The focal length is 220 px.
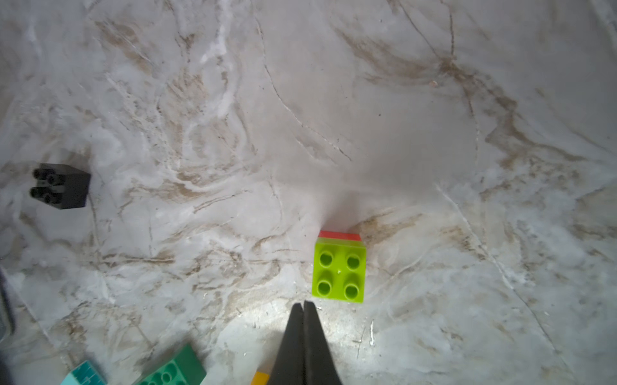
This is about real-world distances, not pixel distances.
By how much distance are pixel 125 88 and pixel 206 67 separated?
83 millimetres

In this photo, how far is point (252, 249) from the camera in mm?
184

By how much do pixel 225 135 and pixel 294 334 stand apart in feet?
0.51

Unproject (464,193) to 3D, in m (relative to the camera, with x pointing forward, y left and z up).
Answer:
(0.156, -0.116, -0.002)

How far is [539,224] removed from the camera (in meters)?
0.15

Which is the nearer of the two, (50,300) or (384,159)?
(384,159)

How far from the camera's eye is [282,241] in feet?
0.59

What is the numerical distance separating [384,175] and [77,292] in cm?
31.0

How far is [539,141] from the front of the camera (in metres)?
0.15

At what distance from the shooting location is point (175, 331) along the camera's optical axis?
0.20 meters

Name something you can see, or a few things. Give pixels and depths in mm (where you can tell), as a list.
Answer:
- bench (433, 134): 158 mm
- red brick (339, 235)

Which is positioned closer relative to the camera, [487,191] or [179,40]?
[487,191]

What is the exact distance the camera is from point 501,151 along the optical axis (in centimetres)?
15.2

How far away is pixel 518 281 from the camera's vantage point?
15.3cm

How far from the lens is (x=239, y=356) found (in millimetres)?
189

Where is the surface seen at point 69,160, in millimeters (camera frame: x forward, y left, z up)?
(212, 230, 28)

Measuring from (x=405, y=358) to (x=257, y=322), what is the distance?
12.0 centimetres
